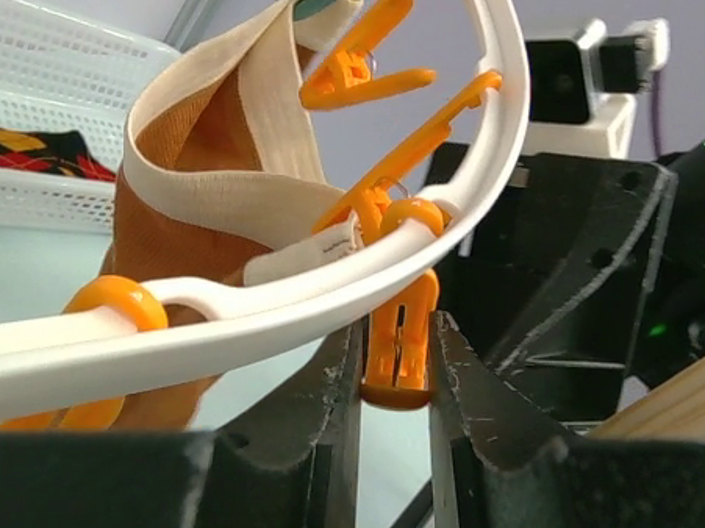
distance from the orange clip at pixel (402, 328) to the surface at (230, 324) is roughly 0.050 metres
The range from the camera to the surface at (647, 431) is 0.192 metres.
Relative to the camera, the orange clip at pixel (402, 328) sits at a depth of 0.139 metres.
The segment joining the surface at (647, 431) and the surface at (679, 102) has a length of 0.533 metres.
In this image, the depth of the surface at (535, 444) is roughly 0.077 metres.
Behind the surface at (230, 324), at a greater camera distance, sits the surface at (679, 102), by 0.515 metres.
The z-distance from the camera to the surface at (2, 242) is 0.585 metres.
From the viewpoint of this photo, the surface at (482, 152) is 0.156 metres away.
